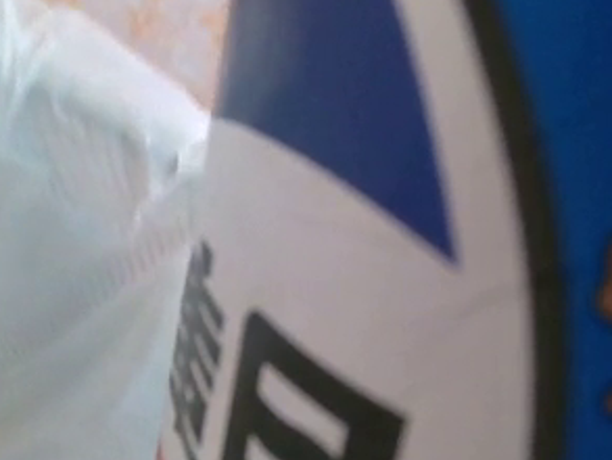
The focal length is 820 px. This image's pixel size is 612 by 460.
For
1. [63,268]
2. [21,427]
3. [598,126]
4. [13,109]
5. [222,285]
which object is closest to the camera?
[598,126]

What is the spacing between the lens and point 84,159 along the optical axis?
0.617ft

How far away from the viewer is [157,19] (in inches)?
20.68

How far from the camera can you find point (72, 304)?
0.21m

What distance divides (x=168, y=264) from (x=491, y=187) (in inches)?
5.75

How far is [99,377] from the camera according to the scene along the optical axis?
0.692ft

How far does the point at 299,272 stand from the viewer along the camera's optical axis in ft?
0.20

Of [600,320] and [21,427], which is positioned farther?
[21,427]

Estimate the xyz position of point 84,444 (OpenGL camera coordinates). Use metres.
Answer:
(-0.060, -0.058, -0.221)

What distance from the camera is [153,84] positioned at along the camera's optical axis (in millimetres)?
188

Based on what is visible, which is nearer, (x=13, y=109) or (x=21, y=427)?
(x=13, y=109)

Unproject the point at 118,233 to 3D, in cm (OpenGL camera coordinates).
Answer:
(-4.4, -0.1, -19.4)

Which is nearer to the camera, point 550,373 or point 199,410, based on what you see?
point 550,373

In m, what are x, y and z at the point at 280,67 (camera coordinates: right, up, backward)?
(-0.002, 0.012, -0.064)

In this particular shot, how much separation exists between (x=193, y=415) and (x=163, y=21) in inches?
19.13

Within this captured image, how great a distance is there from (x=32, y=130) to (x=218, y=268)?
0.418ft

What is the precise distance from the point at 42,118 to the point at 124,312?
0.161ft

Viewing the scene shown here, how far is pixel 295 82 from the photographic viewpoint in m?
0.06

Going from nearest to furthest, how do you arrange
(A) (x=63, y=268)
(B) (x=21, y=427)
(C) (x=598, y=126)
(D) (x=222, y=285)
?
(C) (x=598, y=126), (D) (x=222, y=285), (A) (x=63, y=268), (B) (x=21, y=427)

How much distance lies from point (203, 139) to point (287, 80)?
0.407ft

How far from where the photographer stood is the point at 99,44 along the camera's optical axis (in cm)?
18.8

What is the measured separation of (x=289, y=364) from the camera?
61 mm

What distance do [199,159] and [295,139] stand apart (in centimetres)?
12.4
